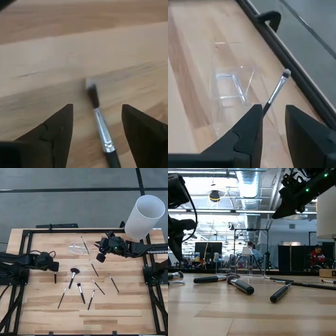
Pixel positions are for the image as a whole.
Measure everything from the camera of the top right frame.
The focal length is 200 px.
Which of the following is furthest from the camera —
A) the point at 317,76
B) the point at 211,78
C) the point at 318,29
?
the point at 318,29

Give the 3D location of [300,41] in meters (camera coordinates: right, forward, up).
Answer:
(0.485, 2.019, 0.428)

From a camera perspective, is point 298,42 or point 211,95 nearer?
point 211,95

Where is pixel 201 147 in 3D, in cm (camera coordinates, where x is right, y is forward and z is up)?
(-7.2, 29.4, -9.2)

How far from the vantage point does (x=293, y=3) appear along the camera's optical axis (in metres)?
2.511

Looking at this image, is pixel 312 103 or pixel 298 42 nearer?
pixel 312 103

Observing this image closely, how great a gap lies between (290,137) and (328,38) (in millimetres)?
2291

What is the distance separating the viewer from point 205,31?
46.3 cm

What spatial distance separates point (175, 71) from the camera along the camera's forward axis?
370mm

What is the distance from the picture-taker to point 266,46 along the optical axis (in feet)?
1.562

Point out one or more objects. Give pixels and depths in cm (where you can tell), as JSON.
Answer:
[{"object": "clear plastic holder", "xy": [232, 88]}, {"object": "thin brush", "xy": [276, 91], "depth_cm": 27.0}]

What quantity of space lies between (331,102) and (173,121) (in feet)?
4.797

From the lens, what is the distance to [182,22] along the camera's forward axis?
0.463m

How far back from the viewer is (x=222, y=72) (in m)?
0.394

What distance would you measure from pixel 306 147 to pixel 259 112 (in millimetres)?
28

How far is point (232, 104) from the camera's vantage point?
1.154 feet

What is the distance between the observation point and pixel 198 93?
35.2 cm

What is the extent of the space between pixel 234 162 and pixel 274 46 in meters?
0.449
